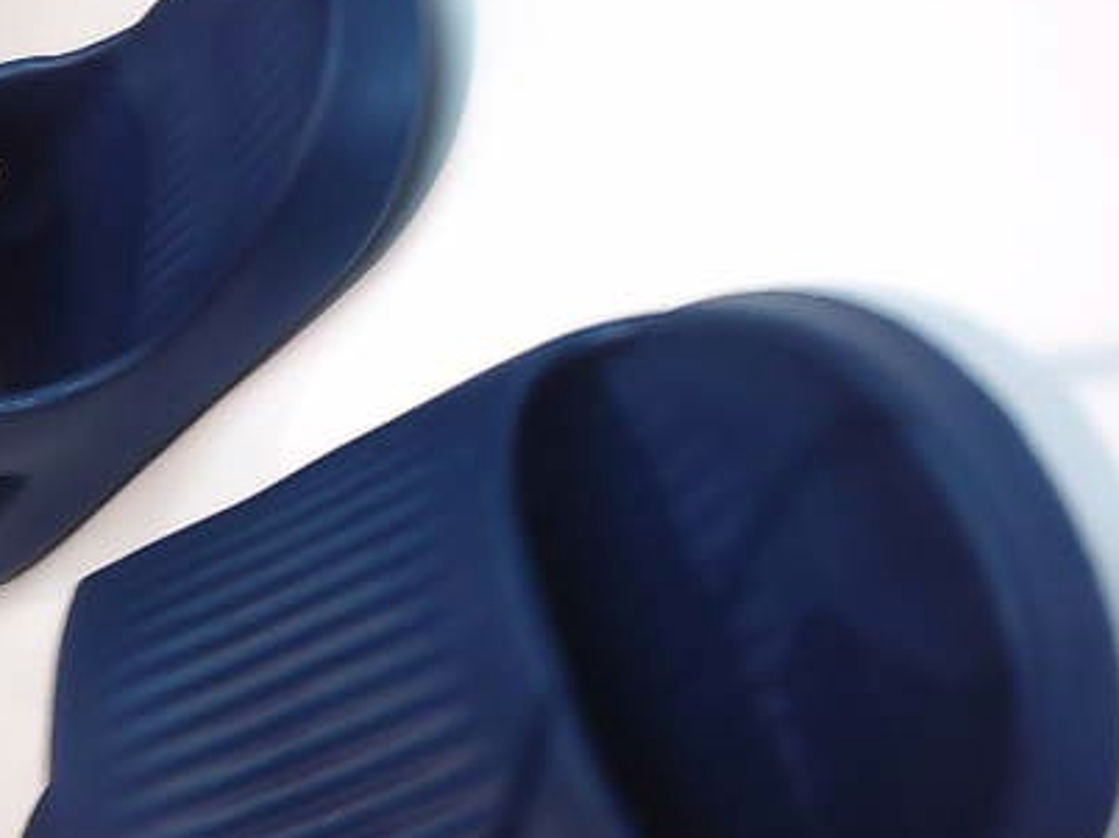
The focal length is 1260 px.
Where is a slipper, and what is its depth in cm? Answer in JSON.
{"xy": [686, 650], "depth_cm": 18.3}
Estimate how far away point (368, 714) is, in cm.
18.1
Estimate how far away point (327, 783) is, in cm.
18.0
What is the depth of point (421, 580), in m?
0.184
